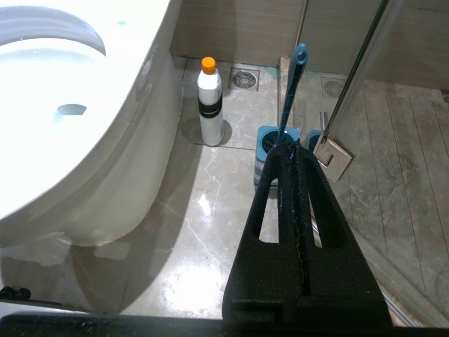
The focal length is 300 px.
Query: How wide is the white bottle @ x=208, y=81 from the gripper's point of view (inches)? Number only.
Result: 2.3
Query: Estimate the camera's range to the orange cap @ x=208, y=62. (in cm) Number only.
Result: 70.4
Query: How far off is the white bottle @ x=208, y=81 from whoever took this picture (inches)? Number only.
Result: 28.3
